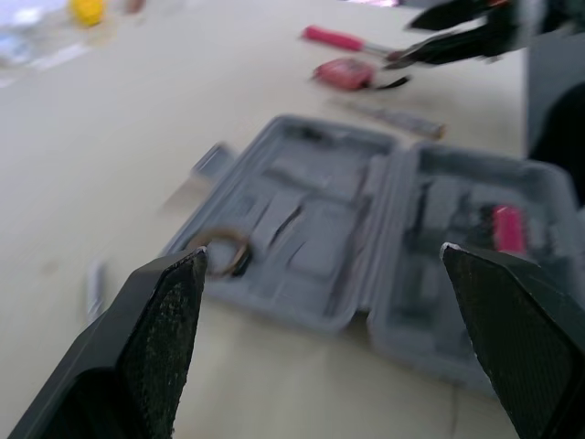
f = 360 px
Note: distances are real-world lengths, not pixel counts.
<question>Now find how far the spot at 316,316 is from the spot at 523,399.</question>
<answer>0.142 meters</answer>
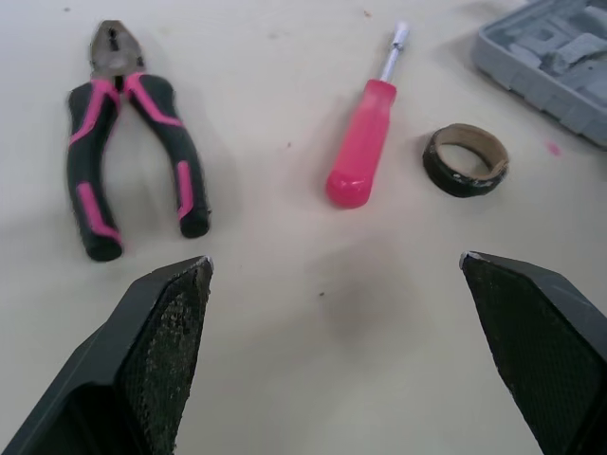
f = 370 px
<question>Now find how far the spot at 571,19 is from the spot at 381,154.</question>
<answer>0.220 meters</answer>
